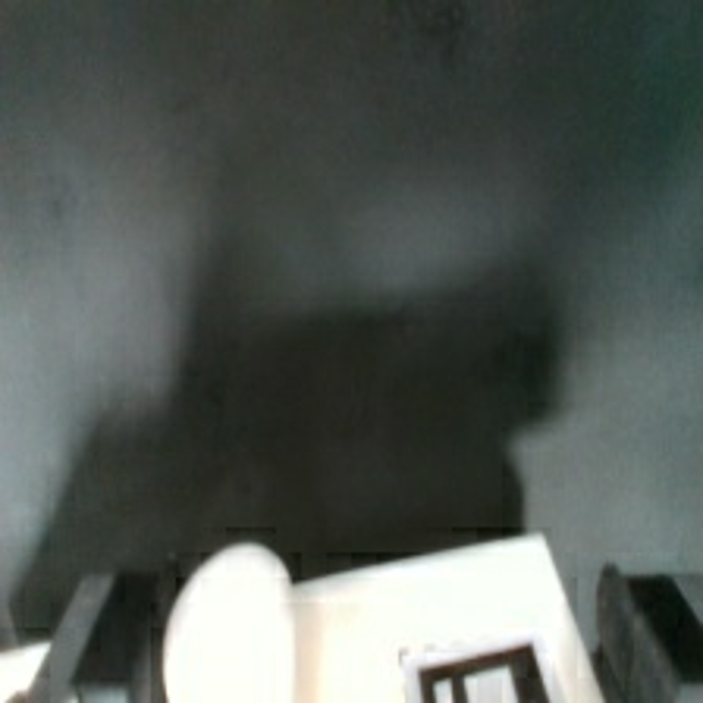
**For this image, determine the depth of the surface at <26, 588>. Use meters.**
0.103 metres

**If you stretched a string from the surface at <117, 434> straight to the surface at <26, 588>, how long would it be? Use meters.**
0.030 metres

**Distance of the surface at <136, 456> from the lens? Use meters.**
0.097 metres

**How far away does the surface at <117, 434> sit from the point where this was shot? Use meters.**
0.095 metres

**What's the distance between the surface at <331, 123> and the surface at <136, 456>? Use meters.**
0.052 metres

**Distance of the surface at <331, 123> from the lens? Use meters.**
0.084 metres

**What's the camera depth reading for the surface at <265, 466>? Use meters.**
0.099 metres

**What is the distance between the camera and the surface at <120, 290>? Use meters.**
0.089 metres

